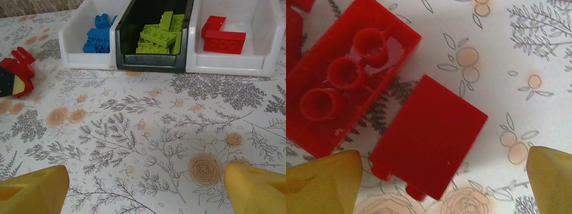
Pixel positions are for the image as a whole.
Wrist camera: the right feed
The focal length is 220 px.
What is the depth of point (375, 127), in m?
0.111
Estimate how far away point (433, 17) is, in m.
0.121
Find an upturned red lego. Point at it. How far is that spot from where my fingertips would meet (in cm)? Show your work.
Where the fingertips would meet: pixel (444, 159), depth ~ 9.4 cm
Upturned red lego: pixel (343, 90), depth ~ 8.4 cm
Ahead = object depth - fingertip depth = 8.4 - 9.4 = -1.0 cm
Right of the fingertips ~ -3.9 cm
Down from the fingertips ~ -3.0 cm
Total distance = sqrt(ahead**2 + right**2 + down**2) = sqrt((-1.0)**2 + (-3.9)**2 + (-3.0)**2) = 5.0 cm
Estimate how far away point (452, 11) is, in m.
0.123
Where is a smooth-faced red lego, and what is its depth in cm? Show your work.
Location: (429, 132)
Edges: (393, 120), (461, 162)
Apparent size = sqrt((461 - 393)**2 + (162 - 120)**2) = 80 px
Real size ~ 3.2 cm
Distance = focal length * real size / apparent size = 220 * 3.2 / 80 = 8.8 cm
